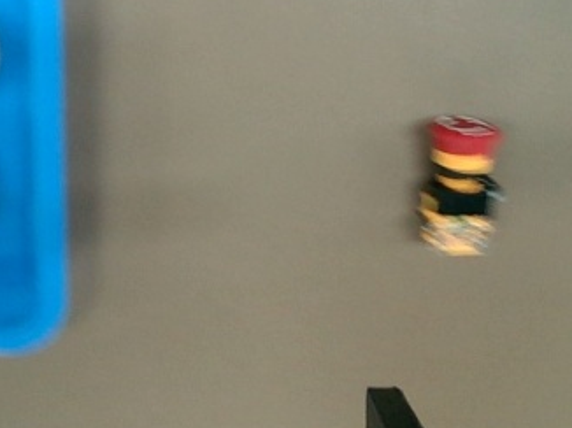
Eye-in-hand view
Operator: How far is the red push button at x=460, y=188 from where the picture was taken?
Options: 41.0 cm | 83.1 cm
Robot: 41.0 cm
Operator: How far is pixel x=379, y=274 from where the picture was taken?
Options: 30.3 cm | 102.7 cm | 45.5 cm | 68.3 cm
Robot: 45.5 cm
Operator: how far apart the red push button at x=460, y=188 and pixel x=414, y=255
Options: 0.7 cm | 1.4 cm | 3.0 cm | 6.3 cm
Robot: 6.3 cm
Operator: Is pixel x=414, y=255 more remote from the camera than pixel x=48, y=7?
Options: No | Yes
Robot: Yes
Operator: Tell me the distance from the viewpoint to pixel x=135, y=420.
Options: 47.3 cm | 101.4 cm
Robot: 47.3 cm
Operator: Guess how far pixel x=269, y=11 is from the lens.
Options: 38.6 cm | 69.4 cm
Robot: 38.6 cm
